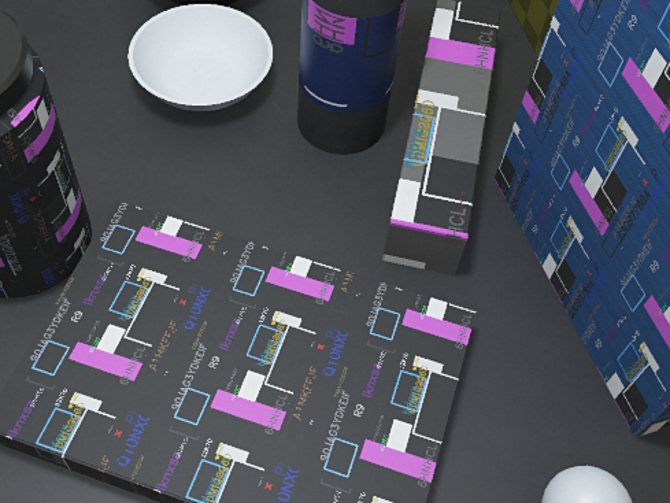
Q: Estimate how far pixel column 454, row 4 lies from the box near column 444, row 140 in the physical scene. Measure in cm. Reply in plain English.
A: Straight-line distance, the box near column 444, row 140 to pixel column 454, row 4: 12.5 centimeters.
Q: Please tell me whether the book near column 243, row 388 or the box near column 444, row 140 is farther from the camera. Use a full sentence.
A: Looking at the book near column 243, row 388 and the box near column 444, row 140, the one further back is the box.
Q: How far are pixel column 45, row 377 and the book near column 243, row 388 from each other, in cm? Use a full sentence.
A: As the crow flies, pixel column 45, row 377 to the book near column 243, row 388 is 10.2 centimeters.
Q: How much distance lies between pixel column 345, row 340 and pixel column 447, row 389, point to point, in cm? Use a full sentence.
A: Pixel column 345, row 340 and pixel column 447, row 389 are 6.0 centimeters apart.
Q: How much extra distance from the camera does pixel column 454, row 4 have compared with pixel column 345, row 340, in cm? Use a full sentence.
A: Seen from the camera, pixel column 454, row 4 lies further off than pixel column 345, row 340 by about 12.4 centimeters.
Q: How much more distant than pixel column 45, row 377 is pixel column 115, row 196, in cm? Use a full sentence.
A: Taking pixel column 45, row 377 as the reference, pixel column 115, row 196 is farther away by 9.1 centimeters.
